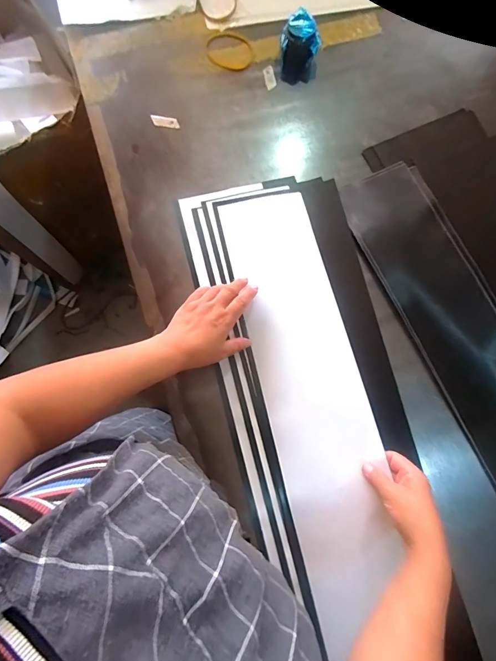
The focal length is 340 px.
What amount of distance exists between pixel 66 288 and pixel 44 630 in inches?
53.97

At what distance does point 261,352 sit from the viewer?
52.2 cm

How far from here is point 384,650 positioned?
320 mm

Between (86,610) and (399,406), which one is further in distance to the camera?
(399,406)

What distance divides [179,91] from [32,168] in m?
0.556

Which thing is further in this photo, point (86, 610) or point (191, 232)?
point (191, 232)

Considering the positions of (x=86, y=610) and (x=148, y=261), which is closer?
(x=86, y=610)

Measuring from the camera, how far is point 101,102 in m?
0.590

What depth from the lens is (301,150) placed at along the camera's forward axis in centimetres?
58.8

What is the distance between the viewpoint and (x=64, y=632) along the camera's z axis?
142mm

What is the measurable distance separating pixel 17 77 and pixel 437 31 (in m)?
1.066

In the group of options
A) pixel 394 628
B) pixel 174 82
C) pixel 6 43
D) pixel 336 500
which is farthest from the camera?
pixel 6 43

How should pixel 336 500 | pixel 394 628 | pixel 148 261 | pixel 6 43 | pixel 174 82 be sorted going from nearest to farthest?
pixel 394 628, pixel 336 500, pixel 148 261, pixel 174 82, pixel 6 43

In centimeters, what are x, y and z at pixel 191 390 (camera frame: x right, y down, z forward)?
(-8.5, 8.9, 50.9)

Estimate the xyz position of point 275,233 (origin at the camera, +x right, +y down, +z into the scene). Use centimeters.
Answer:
(4.4, -15.8, 55.6)

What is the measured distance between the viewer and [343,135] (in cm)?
59.9

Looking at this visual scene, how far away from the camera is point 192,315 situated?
0.462 meters

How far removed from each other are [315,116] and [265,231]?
238 millimetres

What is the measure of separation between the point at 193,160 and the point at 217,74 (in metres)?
0.175

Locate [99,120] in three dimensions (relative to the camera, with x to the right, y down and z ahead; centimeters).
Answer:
(-25.3, -35.7, 58.0)

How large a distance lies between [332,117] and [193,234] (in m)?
0.328

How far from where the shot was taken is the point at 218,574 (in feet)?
0.712

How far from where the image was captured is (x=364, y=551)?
0.458 m
